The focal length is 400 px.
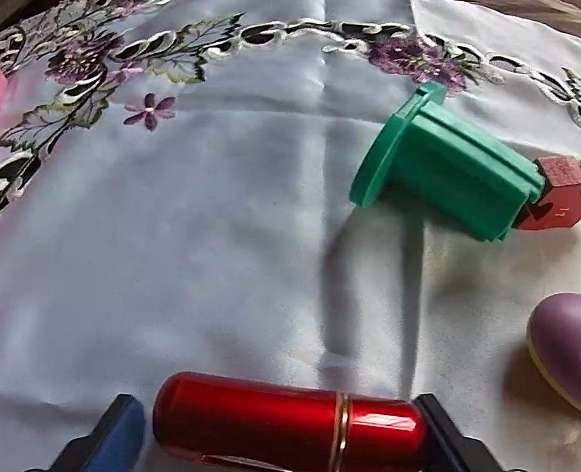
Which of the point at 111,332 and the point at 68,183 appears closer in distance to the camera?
the point at 111,332

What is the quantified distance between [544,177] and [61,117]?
0.253 meters

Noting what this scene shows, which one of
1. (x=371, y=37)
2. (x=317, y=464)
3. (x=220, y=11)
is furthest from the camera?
(x=220, y=11)

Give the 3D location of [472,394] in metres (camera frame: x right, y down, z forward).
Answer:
(0.060, 0.049, 0.111)

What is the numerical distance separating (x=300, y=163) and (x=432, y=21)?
0.177m

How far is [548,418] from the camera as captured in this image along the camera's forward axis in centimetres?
10.4

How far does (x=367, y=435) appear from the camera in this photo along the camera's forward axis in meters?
0.086

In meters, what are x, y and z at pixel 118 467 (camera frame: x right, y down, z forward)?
(-0.044, 0.058, 0.081)

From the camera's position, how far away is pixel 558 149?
0.572 feet

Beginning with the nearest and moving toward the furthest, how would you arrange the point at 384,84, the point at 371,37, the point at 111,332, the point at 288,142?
the point at 111,332 < the point at 288,142 < the point at 384,84 < the point at 371,37

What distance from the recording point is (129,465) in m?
0.089

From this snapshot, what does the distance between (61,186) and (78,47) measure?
166 millimetres

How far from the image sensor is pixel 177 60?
0.210 meters

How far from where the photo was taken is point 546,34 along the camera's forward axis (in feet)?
0.826

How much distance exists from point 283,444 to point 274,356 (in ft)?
0.124

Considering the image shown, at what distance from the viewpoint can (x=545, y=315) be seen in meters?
0.108

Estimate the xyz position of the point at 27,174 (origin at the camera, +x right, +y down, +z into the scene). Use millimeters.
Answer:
(-145, -39, 183)

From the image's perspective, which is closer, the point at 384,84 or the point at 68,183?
the point at 68,183

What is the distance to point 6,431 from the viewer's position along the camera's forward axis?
0.102 m

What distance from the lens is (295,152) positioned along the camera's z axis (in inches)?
6.68

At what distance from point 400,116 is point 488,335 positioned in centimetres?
8.2

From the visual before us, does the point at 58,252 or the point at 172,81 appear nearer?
the point at 58,252
